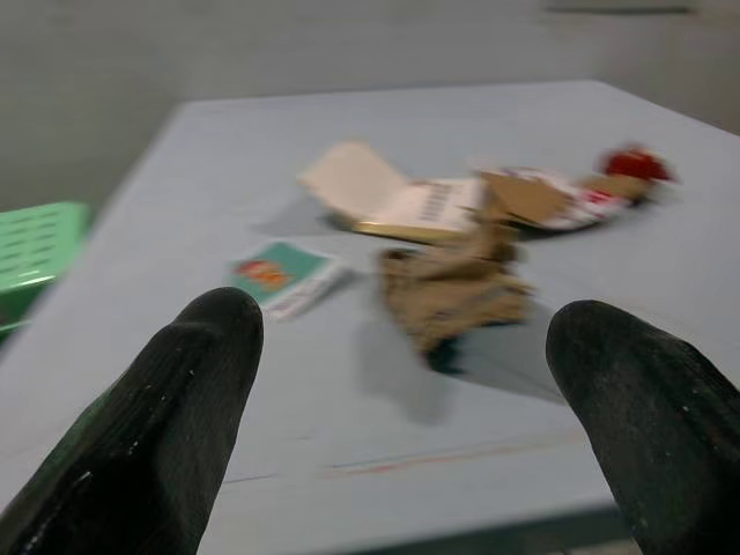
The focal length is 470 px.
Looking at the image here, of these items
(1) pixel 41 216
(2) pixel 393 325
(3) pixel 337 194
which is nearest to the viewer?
(2) pixel 393 325

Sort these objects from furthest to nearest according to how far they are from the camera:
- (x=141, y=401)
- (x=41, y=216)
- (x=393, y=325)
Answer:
(x=41, y=216)
(x=393, y=325)
(x=141, y=401)

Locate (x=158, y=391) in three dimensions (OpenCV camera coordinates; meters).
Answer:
(-0.029, 0.015, 0.062)

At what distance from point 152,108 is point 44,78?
180 mm

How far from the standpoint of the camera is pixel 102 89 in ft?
2.731

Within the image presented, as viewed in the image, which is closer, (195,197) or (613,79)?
(195,197)

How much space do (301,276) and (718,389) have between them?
0.289 m

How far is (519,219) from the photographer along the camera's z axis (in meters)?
0.399

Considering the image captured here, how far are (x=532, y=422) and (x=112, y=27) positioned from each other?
942 millimetres

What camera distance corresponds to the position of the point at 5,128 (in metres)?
0.828

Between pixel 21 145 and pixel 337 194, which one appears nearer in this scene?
pixel 337 194

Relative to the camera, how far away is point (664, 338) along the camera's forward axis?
77mm

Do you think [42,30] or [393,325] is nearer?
[393,325]

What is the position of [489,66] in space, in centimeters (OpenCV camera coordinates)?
(21.8, -40.6, 87.8)

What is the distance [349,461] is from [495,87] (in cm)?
82.8

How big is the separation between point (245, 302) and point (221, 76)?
88.2 cm

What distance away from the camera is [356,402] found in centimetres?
24.4

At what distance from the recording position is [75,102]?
2.730 feet

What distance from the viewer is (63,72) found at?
32.23 inches

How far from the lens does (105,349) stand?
0.281 metres

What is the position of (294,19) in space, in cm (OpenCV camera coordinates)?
(-14.2, -46.7, 82.5)

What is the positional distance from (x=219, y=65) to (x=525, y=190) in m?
0.666

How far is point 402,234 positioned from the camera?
1.261 ft
